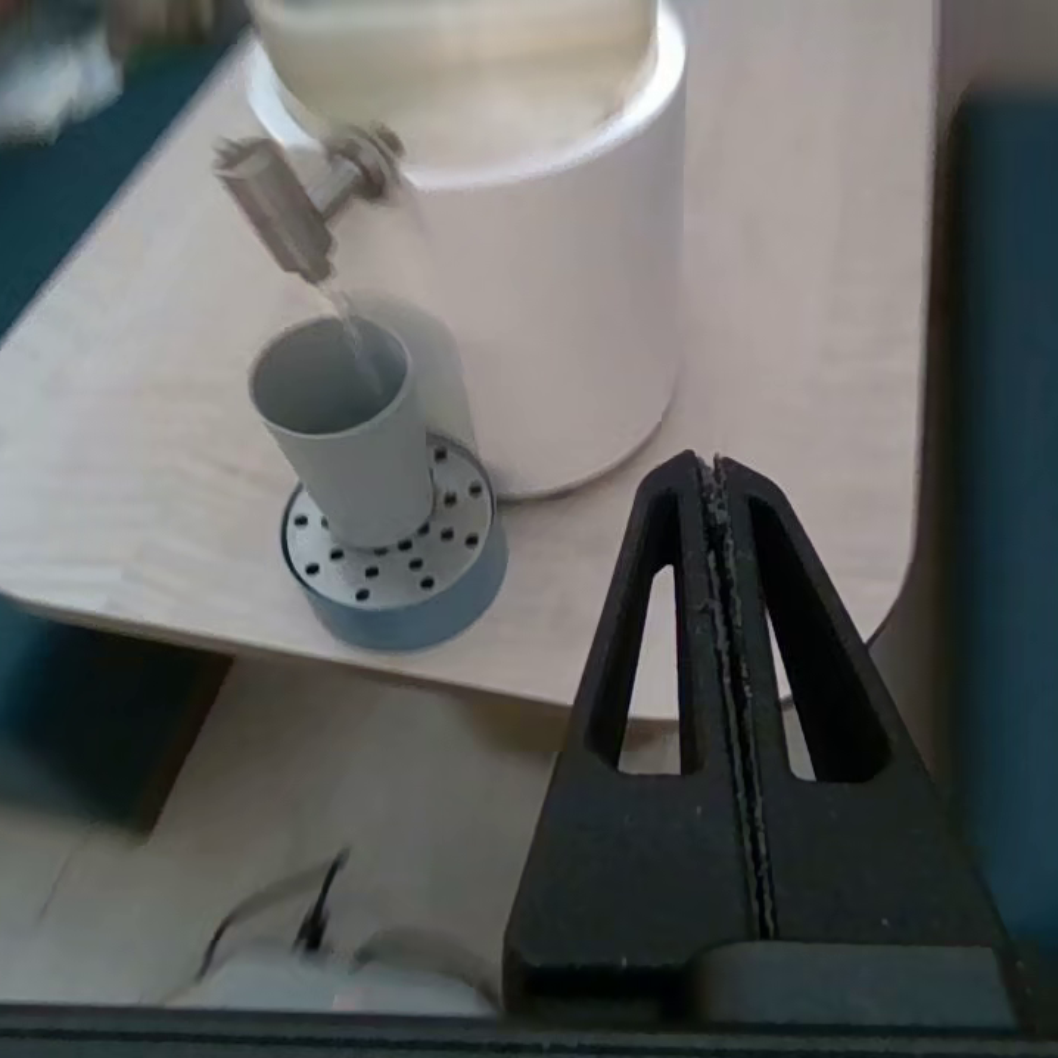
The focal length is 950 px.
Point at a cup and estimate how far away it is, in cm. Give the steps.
Pixel: (336, 377)
Edges: (298, 325), (419, 526)
Apparent span = √((419 − 298)² + (526 − 325)²) = 235 px
Actual span ≈ 11.9 cm
Distance = focal length × actual span ÷ apparent span = 950 × 11.9 ÷ 235 = 48.1 cm
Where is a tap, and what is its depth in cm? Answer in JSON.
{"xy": [291, 208], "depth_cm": 37.8}
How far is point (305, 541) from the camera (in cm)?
52.5
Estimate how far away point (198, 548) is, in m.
0.591
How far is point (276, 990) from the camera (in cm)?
92.2
